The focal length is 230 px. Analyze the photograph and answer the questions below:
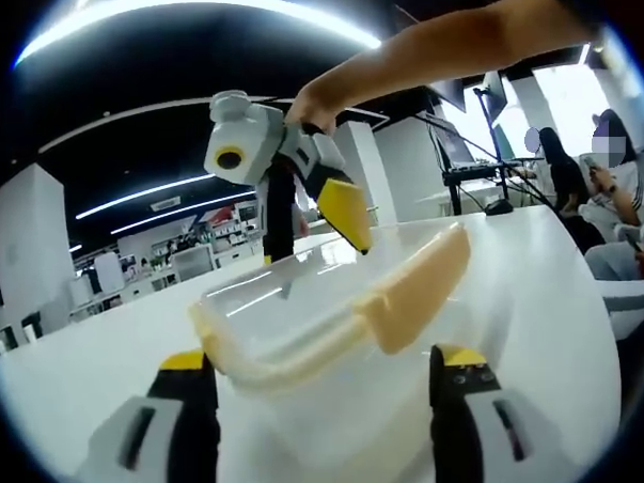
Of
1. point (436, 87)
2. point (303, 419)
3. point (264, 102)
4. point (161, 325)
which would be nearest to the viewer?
point (303, 419)

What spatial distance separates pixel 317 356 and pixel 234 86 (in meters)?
3.20

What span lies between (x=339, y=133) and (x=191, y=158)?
306.7 centimetres

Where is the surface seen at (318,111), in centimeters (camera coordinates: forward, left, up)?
(20.6, 0.3, 13.5)

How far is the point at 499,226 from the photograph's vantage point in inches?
14.62

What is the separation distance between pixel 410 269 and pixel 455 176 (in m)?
0.81

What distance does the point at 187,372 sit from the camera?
69 mm

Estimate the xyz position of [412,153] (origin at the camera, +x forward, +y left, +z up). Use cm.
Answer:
(454.5, -206.2, 200.4)

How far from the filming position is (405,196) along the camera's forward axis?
4.96 m

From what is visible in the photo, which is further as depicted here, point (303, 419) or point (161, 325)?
point (161, 325)

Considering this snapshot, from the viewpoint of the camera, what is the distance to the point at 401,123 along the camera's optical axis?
4540 mm

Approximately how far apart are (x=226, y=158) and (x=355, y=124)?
15.822 feet

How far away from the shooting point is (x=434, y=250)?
0.333 feet

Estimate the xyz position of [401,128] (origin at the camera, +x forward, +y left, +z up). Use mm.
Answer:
(4582, -1856, 2646)

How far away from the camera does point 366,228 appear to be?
141mm

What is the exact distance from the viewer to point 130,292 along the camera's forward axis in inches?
64.39

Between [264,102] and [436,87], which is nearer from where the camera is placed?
[436,87]

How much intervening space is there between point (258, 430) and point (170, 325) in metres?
0.34

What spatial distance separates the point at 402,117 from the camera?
4.42 meters

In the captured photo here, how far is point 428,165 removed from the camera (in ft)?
14.28

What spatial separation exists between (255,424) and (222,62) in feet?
9.42

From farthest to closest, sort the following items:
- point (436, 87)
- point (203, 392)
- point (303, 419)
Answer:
1. point (436, 87)
2. point (303, 419)
3. point (203, 392)
